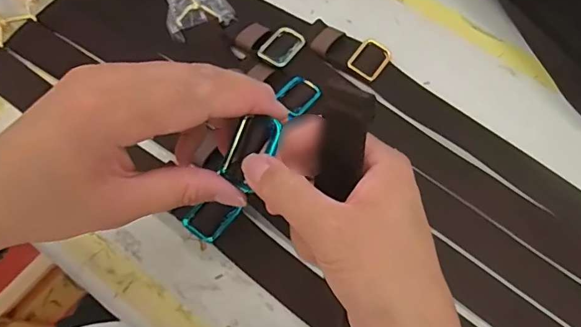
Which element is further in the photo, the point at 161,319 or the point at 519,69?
the point at 519,69

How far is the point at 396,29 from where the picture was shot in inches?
18.73

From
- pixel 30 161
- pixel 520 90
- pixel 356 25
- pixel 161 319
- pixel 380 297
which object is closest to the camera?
pixel 380 297

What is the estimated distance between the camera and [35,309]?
0.814m

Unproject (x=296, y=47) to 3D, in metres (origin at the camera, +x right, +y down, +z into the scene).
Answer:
(0.007, -0.110, 0.461)

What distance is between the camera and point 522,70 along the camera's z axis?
45.3cm

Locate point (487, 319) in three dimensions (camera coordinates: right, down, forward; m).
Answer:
(0.153, 0.121, 0.358)

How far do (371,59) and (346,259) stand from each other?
0.900 feet

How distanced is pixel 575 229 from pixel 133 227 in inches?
14.53

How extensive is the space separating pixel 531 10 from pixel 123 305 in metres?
0.454

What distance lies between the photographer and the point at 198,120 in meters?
0.257

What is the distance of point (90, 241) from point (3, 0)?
10.91 inches

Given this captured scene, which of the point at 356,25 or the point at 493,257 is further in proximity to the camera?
the point at 356,25

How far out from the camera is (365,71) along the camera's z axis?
0.449 m

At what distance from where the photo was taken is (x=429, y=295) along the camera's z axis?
215 millimetres

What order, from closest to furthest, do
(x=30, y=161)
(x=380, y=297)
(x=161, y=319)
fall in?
(x=380, y=297), (x=30, y=161), (x=161, y=319)

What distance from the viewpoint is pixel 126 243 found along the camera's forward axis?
1.330 feet

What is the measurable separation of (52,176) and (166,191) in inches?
2.08

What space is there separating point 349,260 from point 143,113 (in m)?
0.120

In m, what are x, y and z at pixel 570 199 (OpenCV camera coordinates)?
(0.246, 0.032, 0.396)

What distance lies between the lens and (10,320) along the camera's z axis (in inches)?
30.03

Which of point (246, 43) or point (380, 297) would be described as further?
point (246, 43)

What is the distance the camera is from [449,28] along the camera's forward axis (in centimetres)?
48.1
